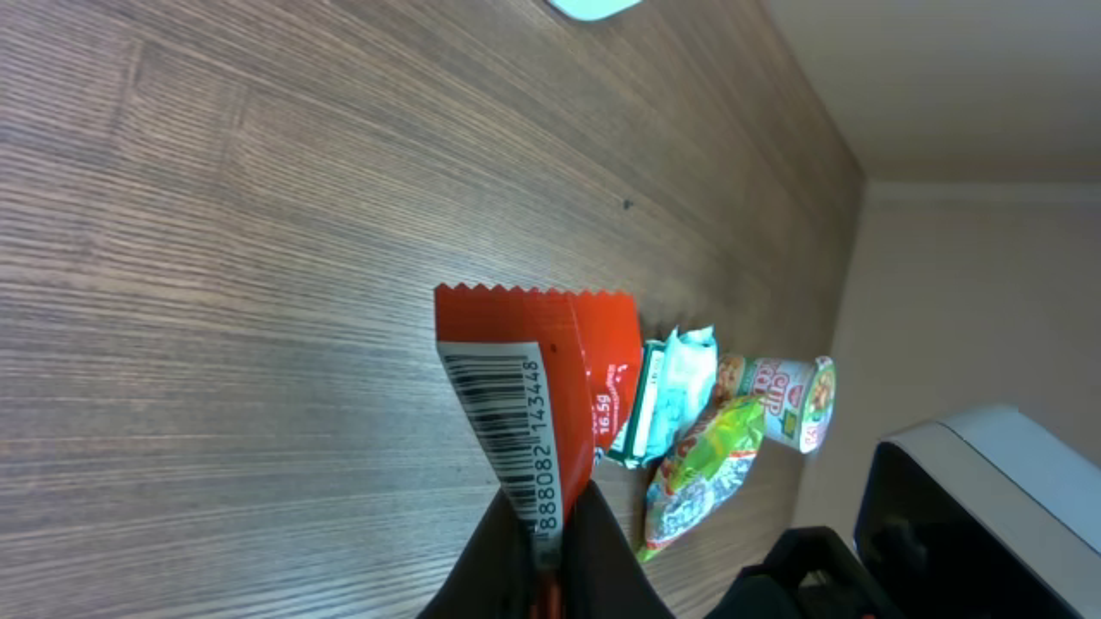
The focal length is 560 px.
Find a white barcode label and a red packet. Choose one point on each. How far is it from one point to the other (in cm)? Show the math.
White barcode label: at (494, 370), depth ~ 8.6 cm
Red packet: at (541, 349), depth ~ 8.9 cm
Difference across the image ~ 0.8 cm
Depth difference = 8.9 - 8.6 = 0.3 cm
Total distance = sqrt(difference across the image**2 + depth difference**2) = sqrt(0.8**2 + 0.3**2) = 0.9 cm
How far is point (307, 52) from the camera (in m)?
0.24
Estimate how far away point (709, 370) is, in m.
0.50
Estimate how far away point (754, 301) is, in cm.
64.2
